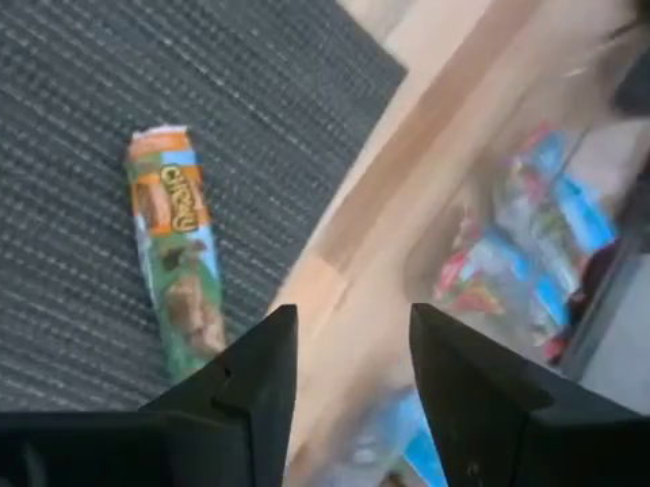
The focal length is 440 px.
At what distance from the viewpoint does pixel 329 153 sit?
0.888 feet

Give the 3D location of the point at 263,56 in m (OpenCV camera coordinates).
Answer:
(-0.035, -0.107, 0.249)

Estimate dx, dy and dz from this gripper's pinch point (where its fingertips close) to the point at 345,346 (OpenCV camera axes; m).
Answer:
(0.006, 0.048, 0.174)

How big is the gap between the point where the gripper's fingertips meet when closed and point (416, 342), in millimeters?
16

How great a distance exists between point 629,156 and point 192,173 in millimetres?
404

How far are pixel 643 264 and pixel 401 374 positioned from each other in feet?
0.875

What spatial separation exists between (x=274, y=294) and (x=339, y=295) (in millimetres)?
44

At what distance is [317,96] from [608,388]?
360mm

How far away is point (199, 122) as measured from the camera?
23.4 cm

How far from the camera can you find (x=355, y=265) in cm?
28.3

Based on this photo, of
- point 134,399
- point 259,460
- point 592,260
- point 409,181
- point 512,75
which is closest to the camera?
point 259,460

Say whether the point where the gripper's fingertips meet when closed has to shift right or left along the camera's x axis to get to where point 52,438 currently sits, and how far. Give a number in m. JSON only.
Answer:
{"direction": "left", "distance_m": 0.029}

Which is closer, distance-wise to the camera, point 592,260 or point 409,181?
point 409,181

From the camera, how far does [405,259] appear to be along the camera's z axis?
11.84 inches

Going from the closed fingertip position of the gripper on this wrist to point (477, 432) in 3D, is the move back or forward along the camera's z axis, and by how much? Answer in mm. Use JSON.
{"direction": "back", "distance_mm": 37}

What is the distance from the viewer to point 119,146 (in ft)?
0.713

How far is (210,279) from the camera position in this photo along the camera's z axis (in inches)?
8.69

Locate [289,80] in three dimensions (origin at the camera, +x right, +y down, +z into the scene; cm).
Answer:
(-2.1, -9.6, 25.6)

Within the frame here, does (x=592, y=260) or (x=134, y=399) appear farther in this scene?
(x=592, y=260)

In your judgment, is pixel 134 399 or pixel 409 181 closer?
pixel 134 399

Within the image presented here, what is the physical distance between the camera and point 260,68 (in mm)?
248

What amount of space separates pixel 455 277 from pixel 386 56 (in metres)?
0.151

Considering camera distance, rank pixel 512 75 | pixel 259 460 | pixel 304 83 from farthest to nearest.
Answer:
pixel 512 75 → pixel 304 83 → pixel 259 460

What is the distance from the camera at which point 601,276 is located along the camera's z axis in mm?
395

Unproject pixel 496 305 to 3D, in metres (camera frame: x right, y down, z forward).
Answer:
(0.117, 0.042, 0.302)

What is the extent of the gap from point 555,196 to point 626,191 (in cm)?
14.2

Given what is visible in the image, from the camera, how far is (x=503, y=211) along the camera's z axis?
0.308m
